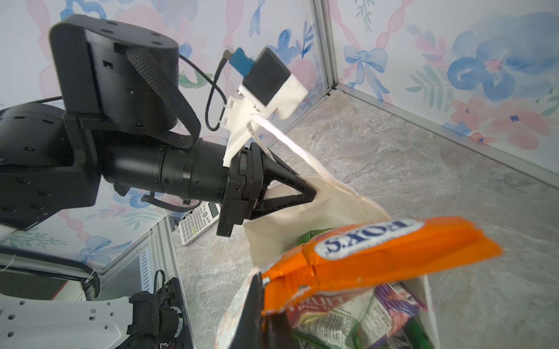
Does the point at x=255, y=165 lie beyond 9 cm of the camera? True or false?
true

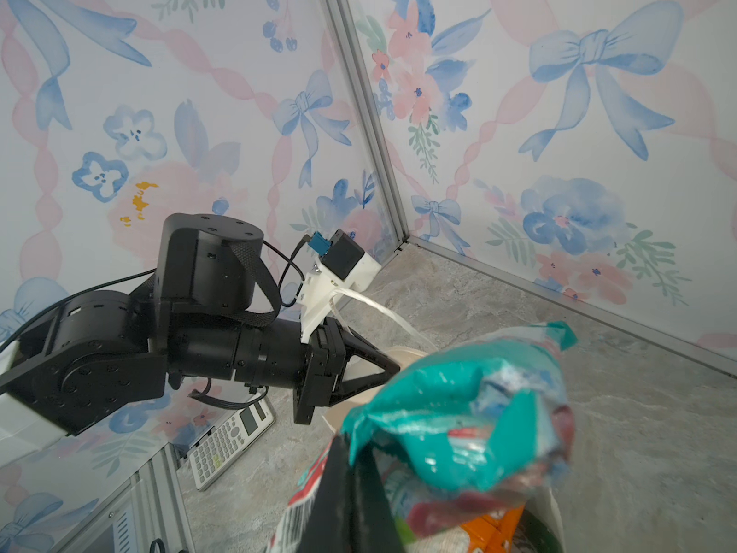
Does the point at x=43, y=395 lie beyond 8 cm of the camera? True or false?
true

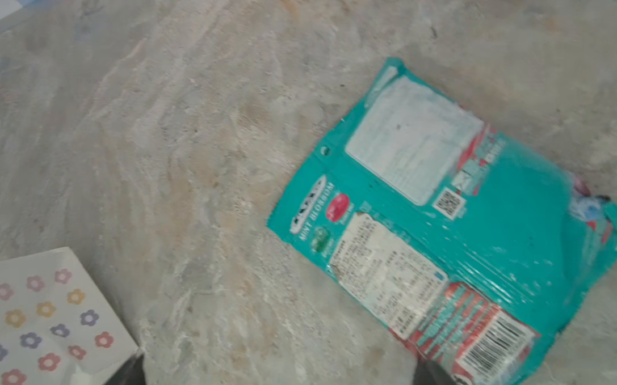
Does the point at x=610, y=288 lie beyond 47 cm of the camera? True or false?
false

